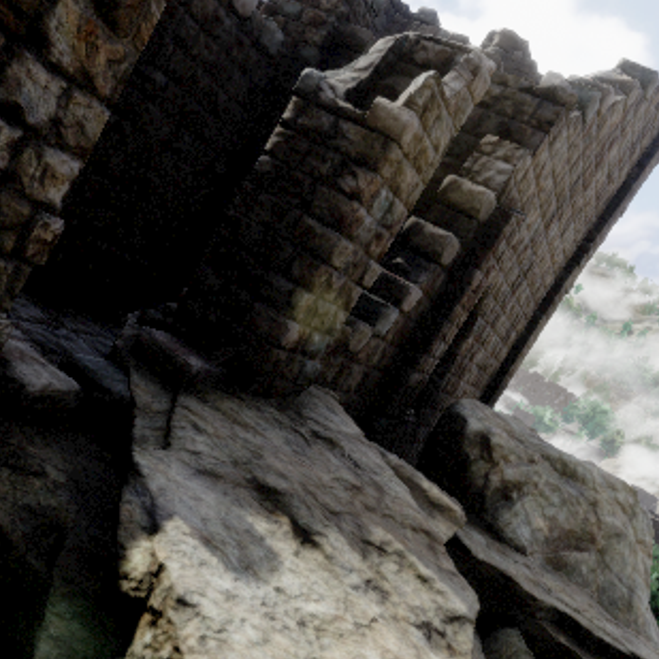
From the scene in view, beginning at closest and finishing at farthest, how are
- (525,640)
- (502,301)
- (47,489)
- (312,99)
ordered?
1. (47,489)
2. (312,99)
3. (525,640)
4. (502,301)

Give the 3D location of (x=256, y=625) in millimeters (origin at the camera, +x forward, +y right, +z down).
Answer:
(3364, -376, 1533)

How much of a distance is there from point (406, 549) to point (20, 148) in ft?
13.5

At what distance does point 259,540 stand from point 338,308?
3.85m

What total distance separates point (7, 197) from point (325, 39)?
11413mm

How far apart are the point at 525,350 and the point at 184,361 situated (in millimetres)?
16268

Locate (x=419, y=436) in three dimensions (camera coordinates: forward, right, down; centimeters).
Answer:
(1696, 215, 270)

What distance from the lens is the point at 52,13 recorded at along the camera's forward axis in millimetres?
3297

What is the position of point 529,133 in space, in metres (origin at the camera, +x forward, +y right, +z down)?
(12.31, 3.31, -3.23)

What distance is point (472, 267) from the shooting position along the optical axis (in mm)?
11887

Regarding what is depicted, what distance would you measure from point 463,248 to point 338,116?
16.6 feet

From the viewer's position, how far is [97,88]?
3713mm

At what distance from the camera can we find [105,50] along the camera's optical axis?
3648 mm

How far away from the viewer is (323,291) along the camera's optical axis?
7272 mm

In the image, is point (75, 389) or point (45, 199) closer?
point (45, 199)

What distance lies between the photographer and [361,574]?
4871 mm

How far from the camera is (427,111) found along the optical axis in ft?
23.6

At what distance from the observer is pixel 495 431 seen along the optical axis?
12.2 m

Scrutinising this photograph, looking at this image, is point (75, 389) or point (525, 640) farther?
point (525, 640)

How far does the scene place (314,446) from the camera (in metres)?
6.72

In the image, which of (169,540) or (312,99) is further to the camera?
(312,99)

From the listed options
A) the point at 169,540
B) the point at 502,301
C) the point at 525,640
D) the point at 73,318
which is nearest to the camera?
the point at 169,540

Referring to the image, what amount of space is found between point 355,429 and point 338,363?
66.0 inches
